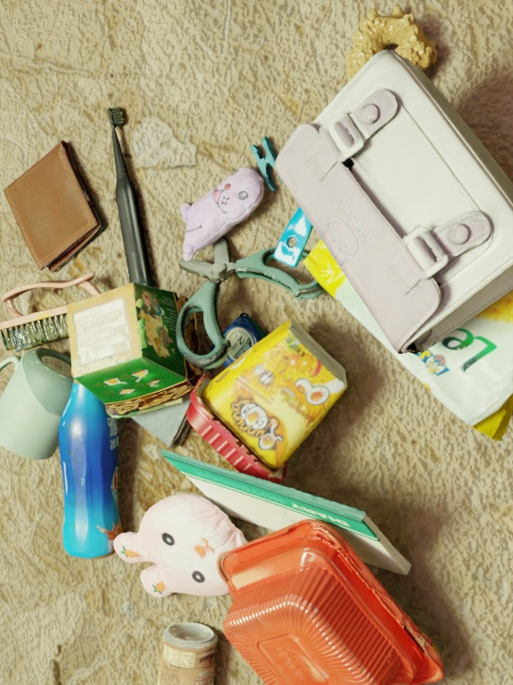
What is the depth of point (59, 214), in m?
1.00
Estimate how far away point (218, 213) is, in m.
0.87
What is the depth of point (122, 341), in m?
0.82
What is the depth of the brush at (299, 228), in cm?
79.1
